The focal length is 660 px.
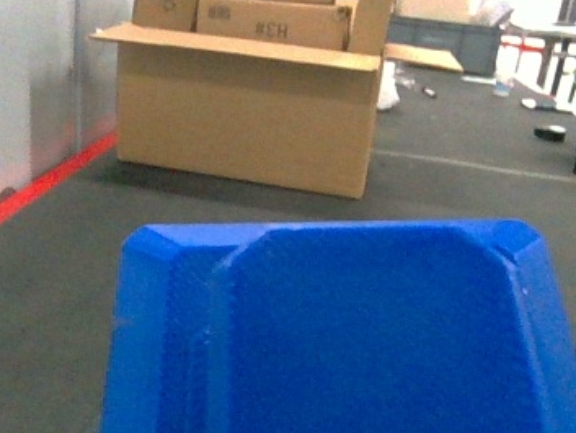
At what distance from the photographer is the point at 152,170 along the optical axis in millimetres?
1197

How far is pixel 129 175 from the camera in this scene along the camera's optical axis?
115.2cm

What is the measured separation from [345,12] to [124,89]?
0.400 meters

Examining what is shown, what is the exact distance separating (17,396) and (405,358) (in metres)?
0.578

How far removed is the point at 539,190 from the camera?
4.503 ft

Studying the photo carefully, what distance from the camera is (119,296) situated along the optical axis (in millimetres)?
69

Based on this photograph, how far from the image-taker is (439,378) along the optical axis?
0.210ft

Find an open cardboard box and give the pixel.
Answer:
(242, 108)

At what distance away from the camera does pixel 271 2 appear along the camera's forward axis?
111.6 cm

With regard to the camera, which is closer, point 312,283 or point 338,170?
point 312,283

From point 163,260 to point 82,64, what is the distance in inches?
49.15

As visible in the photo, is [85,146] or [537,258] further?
[85,146]

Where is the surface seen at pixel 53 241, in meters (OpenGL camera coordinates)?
(-0.316, -0.033, -0.872)

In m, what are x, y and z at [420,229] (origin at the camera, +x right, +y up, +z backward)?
(0.013, -0.001, -0.068)

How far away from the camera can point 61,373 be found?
0.604 m

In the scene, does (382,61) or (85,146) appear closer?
(382,61)

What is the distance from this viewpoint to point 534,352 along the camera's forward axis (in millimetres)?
66

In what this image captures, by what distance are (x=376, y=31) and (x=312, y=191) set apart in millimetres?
290
